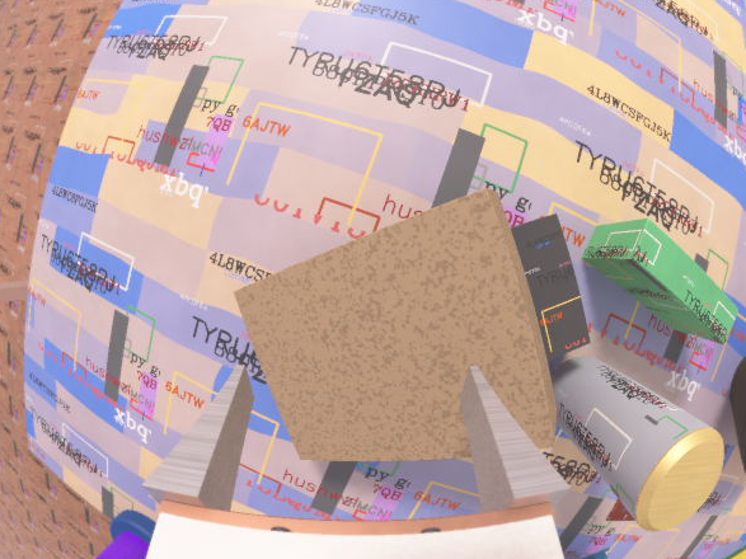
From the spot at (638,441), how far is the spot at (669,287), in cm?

9.1

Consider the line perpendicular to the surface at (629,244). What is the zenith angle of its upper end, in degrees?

90

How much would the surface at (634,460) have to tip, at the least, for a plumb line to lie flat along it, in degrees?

0

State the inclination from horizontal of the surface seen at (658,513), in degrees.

0

